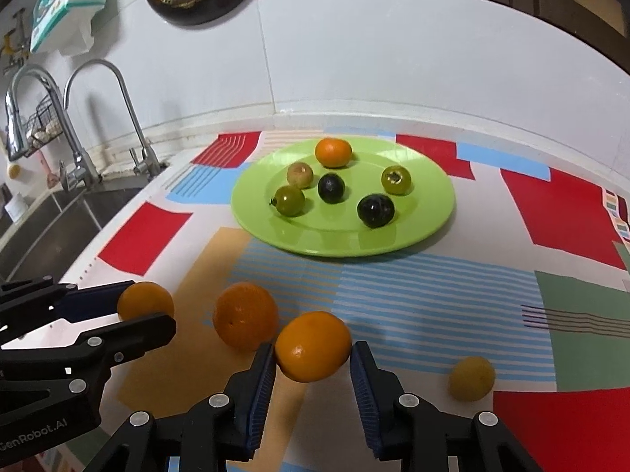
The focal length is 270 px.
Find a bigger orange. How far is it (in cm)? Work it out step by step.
Location: (245, 315)
Edges: (216, 333), (274, 299)
Size in pixels = sqrt((274 - 216)^2 + (333 - 299)^2) = 67 px
Physical size: about 3.9 cm
Distance from the camera = focal length * physical size / size in pixels = 270 * 3.9 / 67 = 15.7 cm
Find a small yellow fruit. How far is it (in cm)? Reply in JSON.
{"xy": [472, 377], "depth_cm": 11.7}
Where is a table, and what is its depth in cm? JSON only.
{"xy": [442, 290], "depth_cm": 17.8}
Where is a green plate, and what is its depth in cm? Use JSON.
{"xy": [424, 228], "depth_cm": 19.6}
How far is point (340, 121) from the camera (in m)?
0.35
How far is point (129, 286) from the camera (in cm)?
13.1
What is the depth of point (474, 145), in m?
0.30
